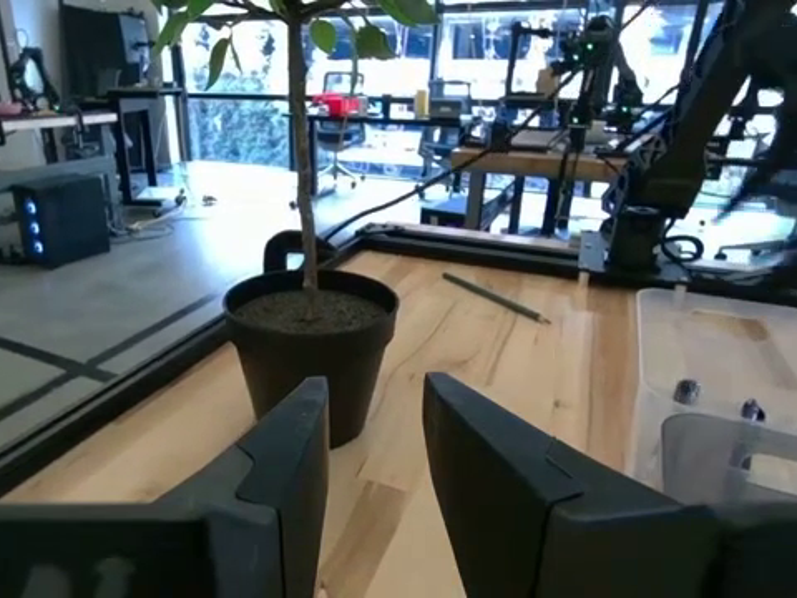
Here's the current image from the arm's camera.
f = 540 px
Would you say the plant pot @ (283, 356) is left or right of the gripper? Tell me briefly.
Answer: Left, no doubt.
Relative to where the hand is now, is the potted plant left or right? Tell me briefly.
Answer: From what I can see, left.
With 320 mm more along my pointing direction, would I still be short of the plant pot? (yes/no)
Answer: no
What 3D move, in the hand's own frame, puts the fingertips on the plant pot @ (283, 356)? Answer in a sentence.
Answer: Go 36 mm to the left, 87 mm down and 204 mm forward.
